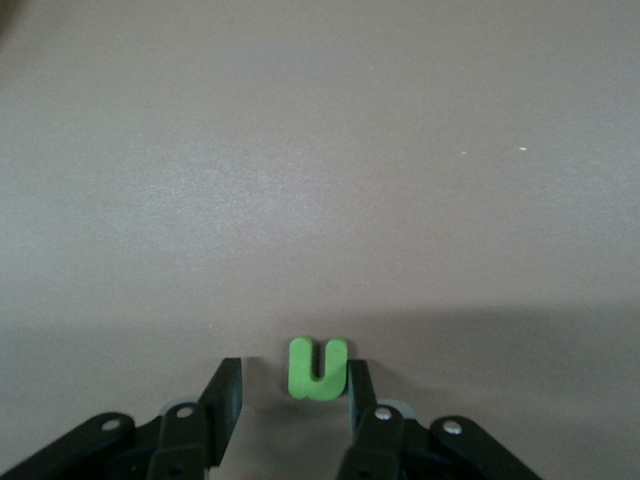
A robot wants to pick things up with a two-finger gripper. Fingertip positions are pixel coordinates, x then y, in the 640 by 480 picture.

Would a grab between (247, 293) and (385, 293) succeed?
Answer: No

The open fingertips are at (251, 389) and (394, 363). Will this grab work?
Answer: Yes

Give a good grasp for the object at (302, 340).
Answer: [[251, 372], [390, 368]]

